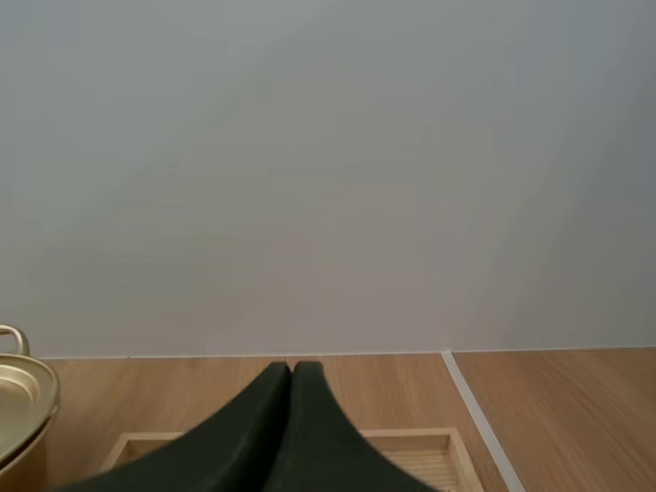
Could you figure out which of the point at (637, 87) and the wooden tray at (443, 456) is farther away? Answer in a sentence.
Measured from the camera, the farther of the point at (637, 87) and the wooden tray at (443, 456) is the point at (637, 87).
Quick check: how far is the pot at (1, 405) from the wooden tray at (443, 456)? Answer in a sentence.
Measured point to point, the pot at (1, 405) and the wooden tray at (443, 456) are 310 mm apart.
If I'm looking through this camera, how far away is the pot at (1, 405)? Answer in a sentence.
The pot at (1, 405) appears at a camera distance of 299 mm.
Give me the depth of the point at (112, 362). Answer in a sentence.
Along the camera's viewing axis, the point at (112, 362) is 476 mm out.
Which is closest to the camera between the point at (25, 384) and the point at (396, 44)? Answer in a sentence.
Of the point at (396, 44) and the point at (25, 384), the one nearer the lens is the point at (25, 384).
